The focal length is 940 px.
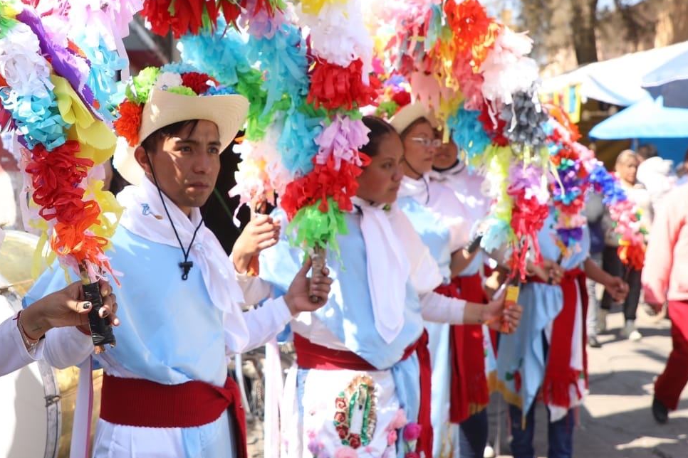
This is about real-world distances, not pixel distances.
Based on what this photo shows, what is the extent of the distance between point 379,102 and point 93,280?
8.50ft

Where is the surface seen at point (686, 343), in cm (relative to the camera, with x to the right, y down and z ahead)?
(237, 80, 681)

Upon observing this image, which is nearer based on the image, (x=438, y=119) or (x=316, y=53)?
(x=316, y=53)

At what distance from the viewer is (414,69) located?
407cm

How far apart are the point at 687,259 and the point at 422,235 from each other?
10.2 feet

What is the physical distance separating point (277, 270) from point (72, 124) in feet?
5.03

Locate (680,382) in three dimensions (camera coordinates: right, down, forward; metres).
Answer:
(2.37, 1.09, 6.96)

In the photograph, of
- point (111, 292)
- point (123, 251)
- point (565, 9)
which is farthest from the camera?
point (565, 9)

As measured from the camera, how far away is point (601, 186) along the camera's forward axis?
6655 millimetres

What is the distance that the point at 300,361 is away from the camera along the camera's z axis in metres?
3.66

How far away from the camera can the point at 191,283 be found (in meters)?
2.83

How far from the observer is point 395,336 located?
352cm

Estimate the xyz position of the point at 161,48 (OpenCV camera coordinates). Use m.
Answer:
(-2.67, -2.65, 13.60)

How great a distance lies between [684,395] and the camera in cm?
810

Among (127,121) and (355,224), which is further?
(355,224)

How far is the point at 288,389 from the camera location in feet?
12.0

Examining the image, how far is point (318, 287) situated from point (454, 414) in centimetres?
186

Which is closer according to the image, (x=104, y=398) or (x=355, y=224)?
(x=104, y=398)

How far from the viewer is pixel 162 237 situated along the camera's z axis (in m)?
2.83

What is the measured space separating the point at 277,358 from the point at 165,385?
42.6 inches

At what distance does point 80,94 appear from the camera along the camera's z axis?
2.08 m

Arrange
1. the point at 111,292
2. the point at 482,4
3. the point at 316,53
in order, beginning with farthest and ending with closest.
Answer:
1. the point at 482,4
2. the point at 316,53
3. the point at 111,292

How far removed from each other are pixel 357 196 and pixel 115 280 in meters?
1.52
